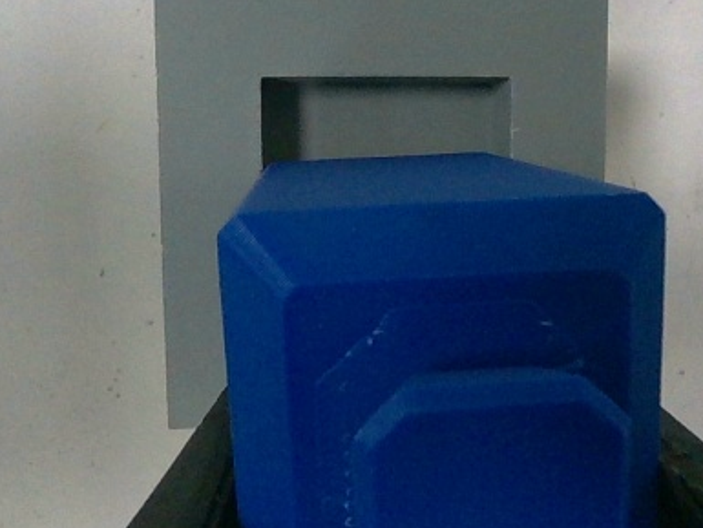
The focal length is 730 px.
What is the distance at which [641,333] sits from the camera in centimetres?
7.2

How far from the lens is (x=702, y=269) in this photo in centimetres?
24.5

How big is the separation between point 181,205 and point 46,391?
0.345ft

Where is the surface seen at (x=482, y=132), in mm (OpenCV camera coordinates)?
(30, -30, 165)

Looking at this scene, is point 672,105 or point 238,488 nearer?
point 238,488

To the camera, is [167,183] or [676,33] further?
[676,33]

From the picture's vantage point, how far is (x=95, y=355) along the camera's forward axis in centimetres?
22.1

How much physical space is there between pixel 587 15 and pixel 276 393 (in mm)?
120

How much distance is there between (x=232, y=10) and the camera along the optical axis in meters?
0.14

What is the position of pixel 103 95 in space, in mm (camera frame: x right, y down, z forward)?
(-73, -50, 210)

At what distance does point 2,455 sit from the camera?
221 millimetres

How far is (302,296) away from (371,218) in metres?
0.01

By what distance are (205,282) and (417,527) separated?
9.3 centimetres

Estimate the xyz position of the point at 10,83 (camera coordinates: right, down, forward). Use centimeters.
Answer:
(-9.9, -5.3, 20.6)

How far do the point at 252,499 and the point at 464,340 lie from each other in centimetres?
2.7

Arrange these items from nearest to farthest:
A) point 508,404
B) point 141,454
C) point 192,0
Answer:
point 508,404 < point 192,0 < point 141,454

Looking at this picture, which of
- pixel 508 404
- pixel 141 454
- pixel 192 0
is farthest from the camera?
pixel 141 454

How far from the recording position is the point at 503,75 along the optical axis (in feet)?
0.49

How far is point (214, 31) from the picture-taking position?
14.5 centimetres

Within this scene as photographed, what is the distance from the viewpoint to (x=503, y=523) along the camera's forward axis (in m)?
0.07

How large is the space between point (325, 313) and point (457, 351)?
1.3 cm

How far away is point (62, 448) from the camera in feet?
0.73
